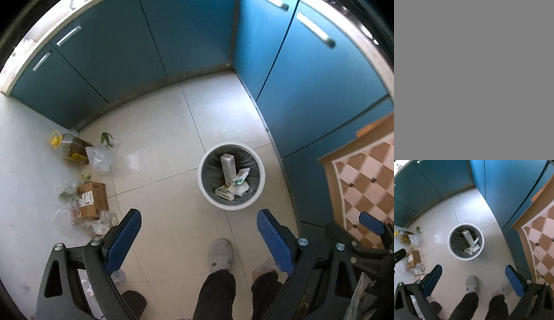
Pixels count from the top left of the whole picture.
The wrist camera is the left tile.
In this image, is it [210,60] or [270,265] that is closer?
[270,265]

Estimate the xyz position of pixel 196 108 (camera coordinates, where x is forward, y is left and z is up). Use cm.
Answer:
(85.0, 0.4, 34.8)

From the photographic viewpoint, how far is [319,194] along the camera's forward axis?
1.361 ft

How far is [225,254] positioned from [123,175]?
718 mm

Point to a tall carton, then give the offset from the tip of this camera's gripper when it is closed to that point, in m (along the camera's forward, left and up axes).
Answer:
(227, 165), offset (0.469, -0.122, 0.043)

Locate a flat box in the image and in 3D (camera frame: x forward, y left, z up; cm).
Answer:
(223, 192), at (66.0, -11.9, -11.6)

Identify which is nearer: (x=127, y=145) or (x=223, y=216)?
(x=223, y=216)

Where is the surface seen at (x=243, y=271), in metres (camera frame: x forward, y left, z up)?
(0.679, -0.270, -0.605)

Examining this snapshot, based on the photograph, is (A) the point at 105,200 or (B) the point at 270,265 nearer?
(B) the point at 270,265

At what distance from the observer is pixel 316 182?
0.425 metres

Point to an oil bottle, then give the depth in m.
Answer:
(71, 148), 0.664 m

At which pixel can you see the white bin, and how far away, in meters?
(262, 182), 0.509 meters

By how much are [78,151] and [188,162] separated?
0.701 m

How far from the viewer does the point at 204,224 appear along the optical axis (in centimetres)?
74.2

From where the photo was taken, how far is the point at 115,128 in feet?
2.876

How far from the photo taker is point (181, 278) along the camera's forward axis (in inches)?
27.40

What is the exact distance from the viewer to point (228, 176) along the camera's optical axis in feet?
2.127

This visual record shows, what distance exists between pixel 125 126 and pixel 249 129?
77.4 cm

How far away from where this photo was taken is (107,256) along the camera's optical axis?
65 millimetres

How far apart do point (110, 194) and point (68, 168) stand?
374 mm

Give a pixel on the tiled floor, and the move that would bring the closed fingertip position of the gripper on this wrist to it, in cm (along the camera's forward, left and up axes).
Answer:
(158,138), offset (70.8, 22.9, 20.1)

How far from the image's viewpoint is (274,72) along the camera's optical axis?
44.8cm

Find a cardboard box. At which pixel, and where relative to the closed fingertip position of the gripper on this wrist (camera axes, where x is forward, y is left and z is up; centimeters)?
(93, 199), offset (53.6, 57.5, -14.8)
